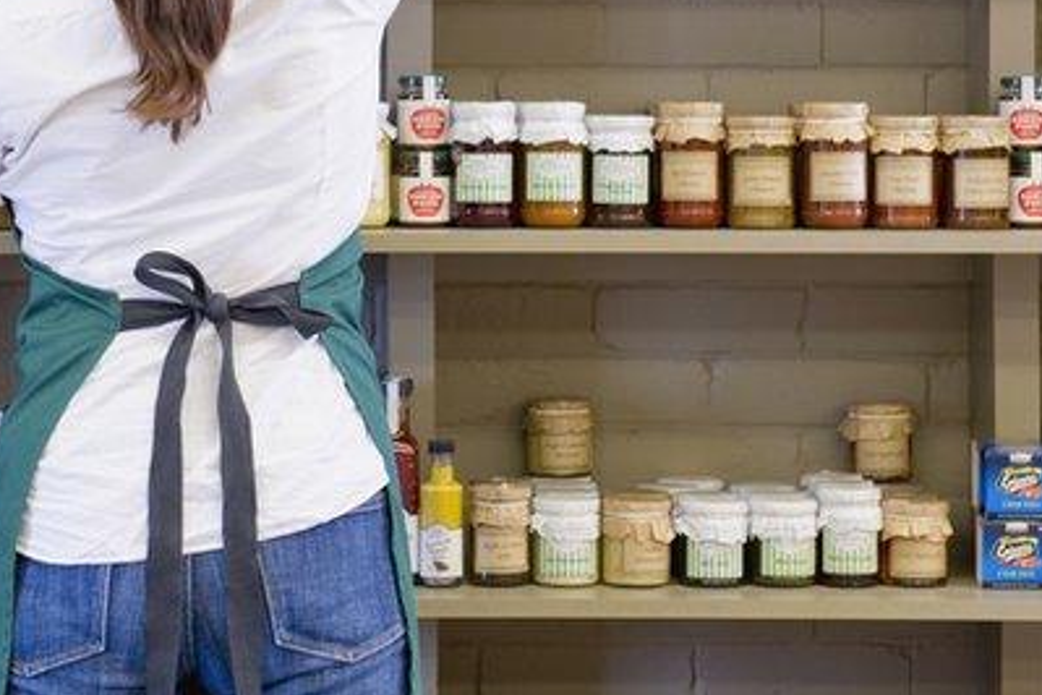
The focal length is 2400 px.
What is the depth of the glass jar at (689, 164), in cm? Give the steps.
Edges: (689, 101), (689, 228)
Actual size ≈ 15.8 cm
Size in pixels = 228 − 101 = 127 px
Distance from the camera = focal length × actual size ÷ size in pixels = 2400 × 15.8 ÷ 127 = 298.6 cm
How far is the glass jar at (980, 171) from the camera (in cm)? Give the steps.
Edges: (976, 114), (975, 229)
Actual size ≈ 14.2 cm
Size in pixels = √((976 − 975)² + (229 − 114)²) = 115 px
Distance from the camera = focal length × actual size ÷ size in pixels = 2400 × 14.2 ÷ 115 = 296.3 cm
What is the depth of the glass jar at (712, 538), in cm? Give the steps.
Edges: (712, 491), (712, 587)
Actual size ≈ 12.1 cm
Size in pixels = 587 − 491 = 96 px
Distance from the camera = focal length × actual size ÷ size in pixels = 2400 × 12.1 ÷ 96 = 302.5 cm
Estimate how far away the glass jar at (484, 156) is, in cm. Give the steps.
Edges: (484, 100), (484, 226)
Actual size ≈ 15.5 cm
Size in pixels = 226 − 100 = 126 px
Distance from the camera = focal length × actual size ÷ size in pixels = 2400 × 15.5 ÷ 126 = 295.2 cm
